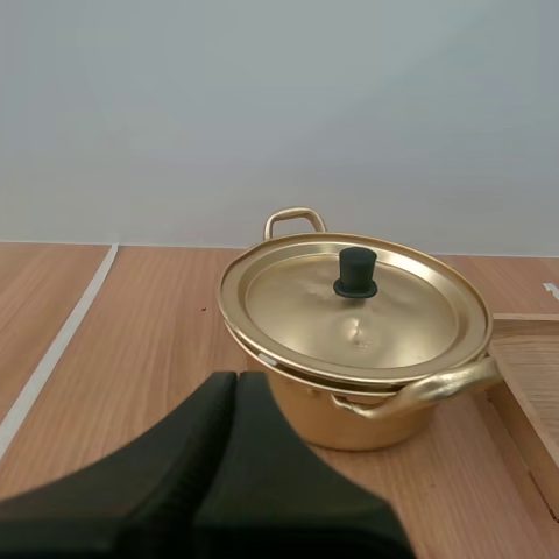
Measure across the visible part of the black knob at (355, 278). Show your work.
Actual size ≈ 3.1 cm
Endpoints: (355, 247), (355, 297)
Size in the image = 297 - 247 = 50 px
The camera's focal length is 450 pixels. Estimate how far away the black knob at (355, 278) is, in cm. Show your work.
Depth = focal length × actual size / size in the image = 450 × 3.1 / 50 = 27.9 cm
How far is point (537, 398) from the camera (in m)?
0.307
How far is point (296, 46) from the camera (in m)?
0.392
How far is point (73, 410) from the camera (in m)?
0.290
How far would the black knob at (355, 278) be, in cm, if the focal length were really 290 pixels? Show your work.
Depth = focal length × actual size / size in the image = 290 × 3.1 / 50 = 18.0 cm
